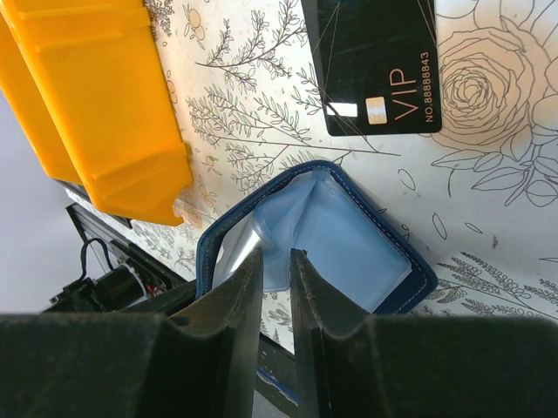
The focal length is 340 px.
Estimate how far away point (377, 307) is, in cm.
18.0
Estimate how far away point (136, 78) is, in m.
0.222
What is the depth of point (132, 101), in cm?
22.2
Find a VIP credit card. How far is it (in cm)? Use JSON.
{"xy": [375, 54], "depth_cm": 13.1}
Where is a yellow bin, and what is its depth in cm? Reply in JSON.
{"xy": [88, 51], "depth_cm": 19.4}
